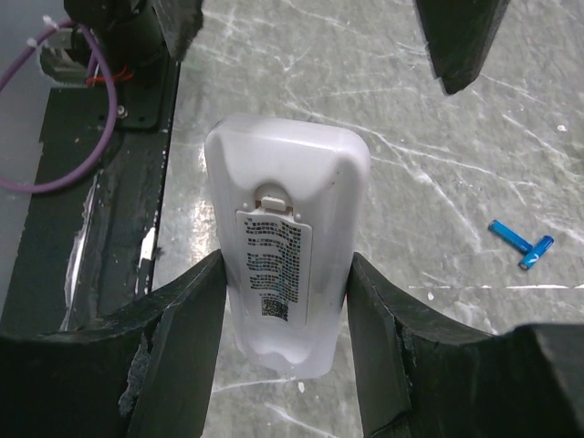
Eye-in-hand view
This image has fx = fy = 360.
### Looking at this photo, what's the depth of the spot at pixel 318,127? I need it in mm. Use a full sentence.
The spot at pixel 318,127 appears at a camera distance of 98 mm.

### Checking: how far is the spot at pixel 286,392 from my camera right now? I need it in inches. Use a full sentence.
Relative to the camera, the spot at pixel 286,392 sits at a depth of 11.8 in.

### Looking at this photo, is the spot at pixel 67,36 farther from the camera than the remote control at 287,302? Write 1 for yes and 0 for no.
1

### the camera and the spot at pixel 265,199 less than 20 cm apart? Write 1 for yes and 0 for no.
1

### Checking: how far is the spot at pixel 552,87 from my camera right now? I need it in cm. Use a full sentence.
The distance between the lens and the spot at pixel 552,87 is 42.2 cm.

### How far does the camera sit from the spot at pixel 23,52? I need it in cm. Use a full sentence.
The camera is separated from the spot at pixel 23,52 by 38.1 cm.

